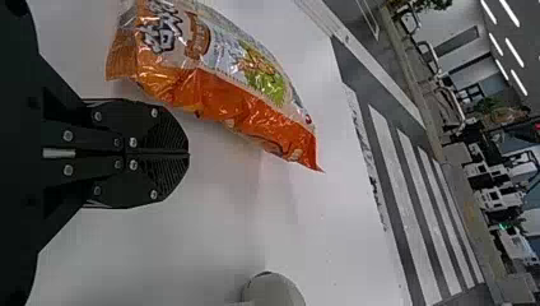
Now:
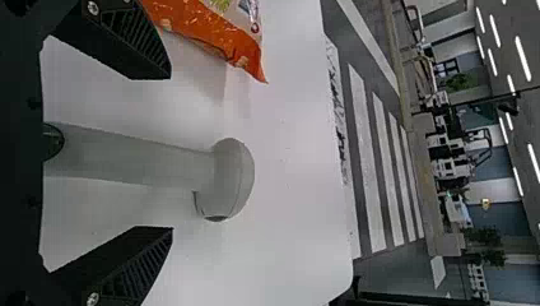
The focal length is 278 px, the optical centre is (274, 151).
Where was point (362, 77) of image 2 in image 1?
[383, 115]
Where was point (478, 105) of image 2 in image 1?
[514, 128]
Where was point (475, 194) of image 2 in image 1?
[534, 224]
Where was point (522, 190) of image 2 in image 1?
out of view
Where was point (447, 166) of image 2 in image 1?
[493, 196]
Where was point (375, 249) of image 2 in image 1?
[429, 302]
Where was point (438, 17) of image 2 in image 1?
[451, 47]
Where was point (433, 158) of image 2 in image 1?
[475, 189]
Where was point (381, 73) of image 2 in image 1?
[402, 108]
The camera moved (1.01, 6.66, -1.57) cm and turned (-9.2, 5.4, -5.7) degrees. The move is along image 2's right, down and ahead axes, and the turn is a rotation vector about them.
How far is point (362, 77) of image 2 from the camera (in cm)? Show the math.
Match in image 1: (383, 115)
Lens distortion: small
With the camera's turn undone = (383, 115) rotated by (9.2, -5.4, 5.7) degrees = (362, 80)
Shift in y = 80 - 77 = 3 px, too small to triangulate
Depth by eye ≈ 386.6 cm
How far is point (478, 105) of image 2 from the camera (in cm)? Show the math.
Match in image 1: (514, 128)
Lens distortion: small
With the camera's turn undone = (514, 128) rotated by (9.2, -5.4, 5.7) degrees = (479, 107)
Shift in y = 107 - 105 = 2 px, too small to triangulate
Depth by eye ≈ 549.3 cm
